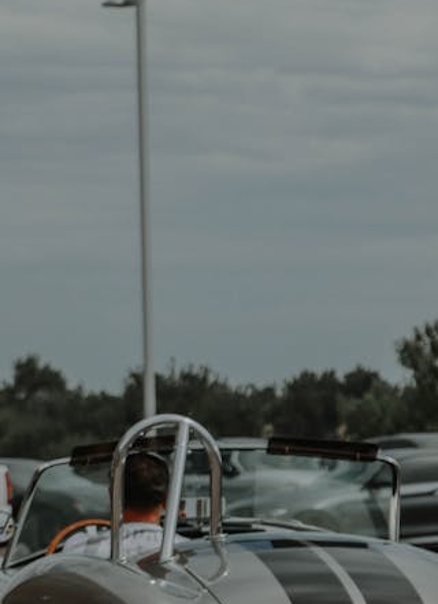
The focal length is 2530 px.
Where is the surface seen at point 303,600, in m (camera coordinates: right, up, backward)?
(0.28, -0.98, -8.23)

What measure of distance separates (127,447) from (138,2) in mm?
28814

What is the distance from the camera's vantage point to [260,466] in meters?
9.56

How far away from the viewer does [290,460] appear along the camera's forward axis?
964 cm

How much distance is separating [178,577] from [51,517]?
1.51 meters

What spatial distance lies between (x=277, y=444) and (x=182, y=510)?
514 millimetres

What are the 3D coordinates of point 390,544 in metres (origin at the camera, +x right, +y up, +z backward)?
(0.62, -0.87, -9.05)

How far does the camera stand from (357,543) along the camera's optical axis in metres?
8.97

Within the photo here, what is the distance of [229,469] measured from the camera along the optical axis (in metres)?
9.53

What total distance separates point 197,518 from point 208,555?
22.6 inches

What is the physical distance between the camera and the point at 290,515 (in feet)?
31.7

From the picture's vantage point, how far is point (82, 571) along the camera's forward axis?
338 inches

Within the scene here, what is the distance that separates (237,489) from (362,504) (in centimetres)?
53

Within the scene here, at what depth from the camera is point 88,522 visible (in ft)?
31.8

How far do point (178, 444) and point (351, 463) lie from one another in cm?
109

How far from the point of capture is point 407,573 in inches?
337

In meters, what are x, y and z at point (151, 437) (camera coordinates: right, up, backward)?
(-0.25, -0.51, -9.45)

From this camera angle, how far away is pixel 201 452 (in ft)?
30.4
